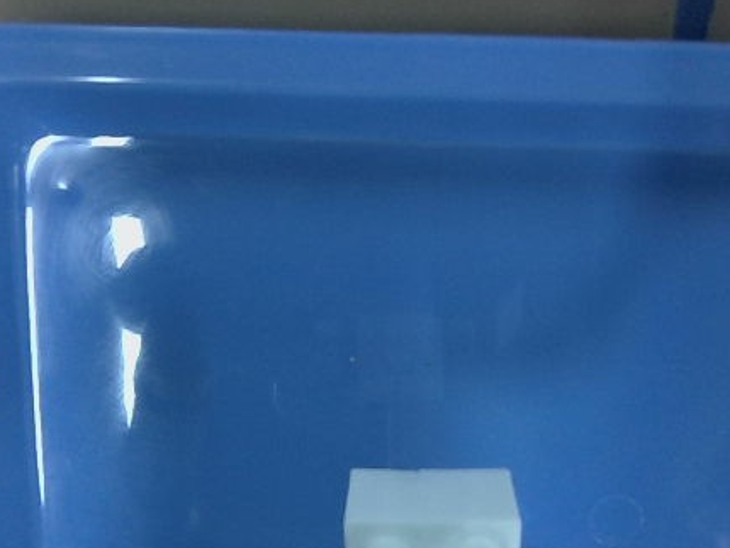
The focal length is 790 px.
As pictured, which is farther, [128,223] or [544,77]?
[128,223]

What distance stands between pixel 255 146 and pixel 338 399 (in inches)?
2.94

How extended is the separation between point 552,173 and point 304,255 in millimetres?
71

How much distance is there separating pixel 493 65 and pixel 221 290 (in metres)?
0.10

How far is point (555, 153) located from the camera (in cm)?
21.4

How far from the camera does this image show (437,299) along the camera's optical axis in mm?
221

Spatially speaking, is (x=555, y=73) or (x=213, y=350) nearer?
(x=555, y=73)

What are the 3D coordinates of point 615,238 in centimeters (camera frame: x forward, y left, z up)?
(21.7, -6.9, 1.0)

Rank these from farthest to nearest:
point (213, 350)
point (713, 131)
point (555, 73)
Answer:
point (213, 350) > point (713, 131) > point (555, 73)

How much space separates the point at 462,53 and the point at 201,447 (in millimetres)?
131

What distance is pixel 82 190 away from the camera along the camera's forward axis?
217mm

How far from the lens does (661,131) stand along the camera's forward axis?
203 millimetres

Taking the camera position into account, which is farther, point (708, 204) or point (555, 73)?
point (708, 204)

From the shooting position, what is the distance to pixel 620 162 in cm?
21.4

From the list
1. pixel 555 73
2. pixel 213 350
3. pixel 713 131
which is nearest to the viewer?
pixel 555 73

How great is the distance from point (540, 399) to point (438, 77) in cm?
9.8

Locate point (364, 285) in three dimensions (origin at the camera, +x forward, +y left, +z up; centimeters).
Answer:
(22.0, 0.0, -0.3)

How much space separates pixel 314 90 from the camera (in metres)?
0.18

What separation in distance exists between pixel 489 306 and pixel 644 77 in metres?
0.07

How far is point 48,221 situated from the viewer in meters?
0.22

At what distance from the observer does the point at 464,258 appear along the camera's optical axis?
219 mm

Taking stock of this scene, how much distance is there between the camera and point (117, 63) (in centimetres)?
18.3

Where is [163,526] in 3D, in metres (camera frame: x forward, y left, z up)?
(0.232, 0.060, -0.076)
